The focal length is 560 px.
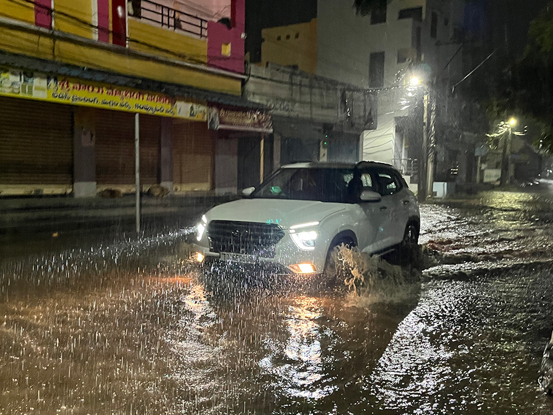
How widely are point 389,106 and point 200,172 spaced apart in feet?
68.4

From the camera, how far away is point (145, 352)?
526 cm

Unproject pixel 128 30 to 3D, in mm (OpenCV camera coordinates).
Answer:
(-4006, -4776, 15468)

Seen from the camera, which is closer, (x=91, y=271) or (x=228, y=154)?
(x=91, y=271)

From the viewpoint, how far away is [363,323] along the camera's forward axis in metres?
6.32

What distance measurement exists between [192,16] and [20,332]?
13.7 m

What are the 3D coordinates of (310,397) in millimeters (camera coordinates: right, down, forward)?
(264, 1473, 4317)

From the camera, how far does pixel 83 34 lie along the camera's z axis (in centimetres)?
1431

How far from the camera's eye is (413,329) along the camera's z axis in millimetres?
6160

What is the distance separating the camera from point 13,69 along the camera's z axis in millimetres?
10738

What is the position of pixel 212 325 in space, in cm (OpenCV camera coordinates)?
(-69, 129, 613)

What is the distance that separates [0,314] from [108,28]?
1037cm

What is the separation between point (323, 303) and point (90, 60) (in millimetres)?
10316

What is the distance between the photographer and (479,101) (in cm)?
3920

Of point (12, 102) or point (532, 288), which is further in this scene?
point (12, 102)

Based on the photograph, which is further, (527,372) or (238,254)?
(238,254)

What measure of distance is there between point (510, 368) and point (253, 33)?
40.4 meters

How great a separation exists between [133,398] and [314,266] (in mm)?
3303

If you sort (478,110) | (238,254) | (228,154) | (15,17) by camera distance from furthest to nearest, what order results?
(478,110) → (228,154) → (15,17) → (238,254)

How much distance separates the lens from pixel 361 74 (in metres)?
40.6

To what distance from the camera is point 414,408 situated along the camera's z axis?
4.15 meters

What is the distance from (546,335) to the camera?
6026 mm

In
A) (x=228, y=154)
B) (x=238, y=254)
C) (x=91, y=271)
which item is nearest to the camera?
(x=238, y=254)
